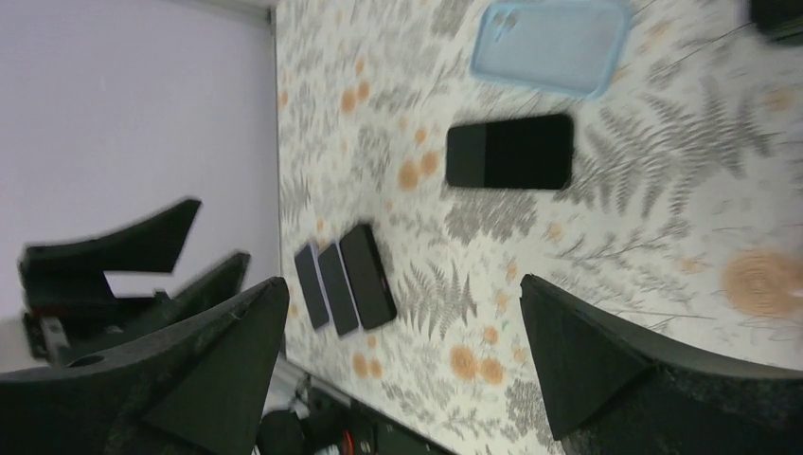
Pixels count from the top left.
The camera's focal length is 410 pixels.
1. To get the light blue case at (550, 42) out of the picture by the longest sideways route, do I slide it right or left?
left
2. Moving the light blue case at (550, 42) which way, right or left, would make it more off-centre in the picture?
right
